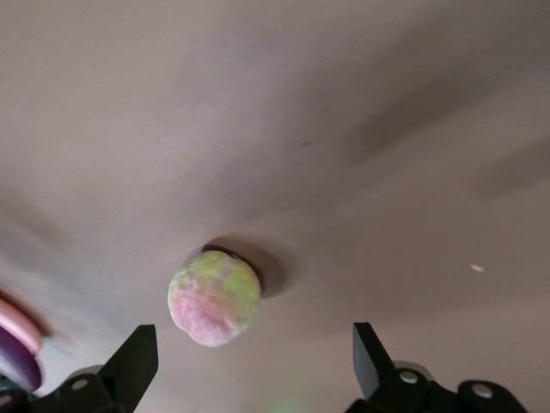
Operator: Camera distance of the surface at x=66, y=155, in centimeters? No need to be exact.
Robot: Roughly 29 centimeters.
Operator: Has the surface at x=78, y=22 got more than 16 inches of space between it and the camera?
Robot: no
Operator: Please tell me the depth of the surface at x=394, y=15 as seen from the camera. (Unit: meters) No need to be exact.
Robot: About 0.15 meters.
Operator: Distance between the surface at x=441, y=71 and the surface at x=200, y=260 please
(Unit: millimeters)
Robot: Best guess: 221 millimeters.
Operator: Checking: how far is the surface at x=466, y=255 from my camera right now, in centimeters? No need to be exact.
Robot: The surface at x=466, y=255 sits about 22 centimeters away.
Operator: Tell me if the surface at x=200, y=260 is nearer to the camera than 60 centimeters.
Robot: yes
